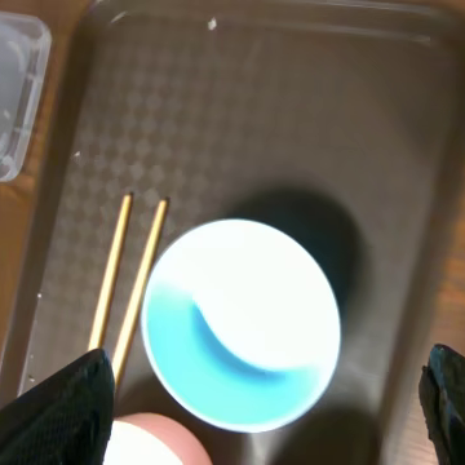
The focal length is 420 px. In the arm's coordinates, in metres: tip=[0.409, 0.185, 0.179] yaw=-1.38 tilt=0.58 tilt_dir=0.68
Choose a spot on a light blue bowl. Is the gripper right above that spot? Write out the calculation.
Light blue bowl: pixel (248, 399)
Spot straight below the gripper: (345, 305)
Error right in the image ≈ -0.057 m
Error up in the image ≈ -0.057 m
Image right, in the arm's axes = (cos(yaw), sin(yaw)) = (cos(-1.38), sin(-1.38)) = (0.190, -0.982)
Image up, in the arm's axes = (-sin(yaw), cos(yaw)) = (0.982, 0.190)
Move = error right × image right + error up × image up = -0.057 × (0.190, -0.982) + (-0.057) × (0.982, 0.190) = (-0.067, 0.045) m
Goal = tip + move = (0.409, 0.185) + (-0.067, 0.045) = (0.342, 0.230) m
Length of the move = √((-0.067)² + 0.045²) = 0.081 m
Lined up (within 0.02 m)? 0.081 ≥ 0.02, so no
